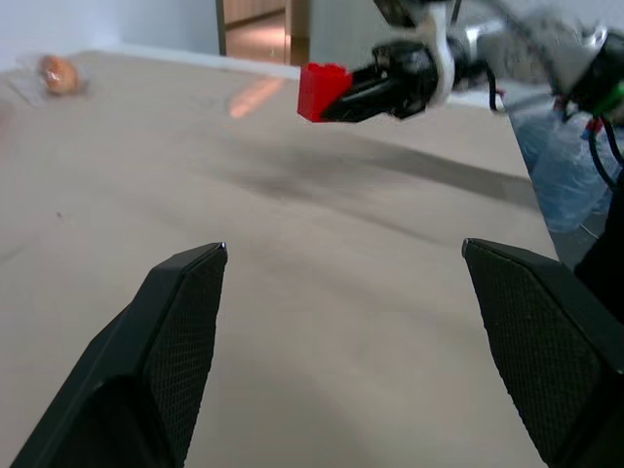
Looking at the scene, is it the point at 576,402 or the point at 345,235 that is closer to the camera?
the point at 576,402

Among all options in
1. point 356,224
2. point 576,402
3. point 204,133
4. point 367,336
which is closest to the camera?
point 576,402

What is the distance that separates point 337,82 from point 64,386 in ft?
0.959

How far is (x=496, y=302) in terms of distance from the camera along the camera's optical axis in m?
0.086

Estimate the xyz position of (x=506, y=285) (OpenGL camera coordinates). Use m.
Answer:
(0.041, -0.011, -0.082)

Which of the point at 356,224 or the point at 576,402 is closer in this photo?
the point at 576,402

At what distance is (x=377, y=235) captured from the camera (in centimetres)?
31.2

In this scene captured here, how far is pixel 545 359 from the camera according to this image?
0.068 metres

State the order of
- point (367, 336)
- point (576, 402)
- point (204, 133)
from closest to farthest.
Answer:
1. point (576, 402)
2. point (367, 336)
3. point (204, 133)

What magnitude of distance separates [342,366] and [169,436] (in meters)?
0.158

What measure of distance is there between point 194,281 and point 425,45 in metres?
0.303

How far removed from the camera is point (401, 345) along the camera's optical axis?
228mm

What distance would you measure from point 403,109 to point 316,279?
0.170m

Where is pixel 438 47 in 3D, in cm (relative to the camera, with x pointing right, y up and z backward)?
(10.0, 15.0, -30.5)

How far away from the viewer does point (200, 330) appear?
0.080 m

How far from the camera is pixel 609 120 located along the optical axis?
1.105 ft

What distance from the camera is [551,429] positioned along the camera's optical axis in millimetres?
66

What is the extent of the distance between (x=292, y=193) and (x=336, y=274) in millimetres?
109

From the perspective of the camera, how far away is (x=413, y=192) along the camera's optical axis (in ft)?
1.218

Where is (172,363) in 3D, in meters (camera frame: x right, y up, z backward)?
(-0.024, -0.022, -0.066)

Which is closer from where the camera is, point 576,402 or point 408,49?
point 576,402

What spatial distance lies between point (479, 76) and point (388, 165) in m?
0.118

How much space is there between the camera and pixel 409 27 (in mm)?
308
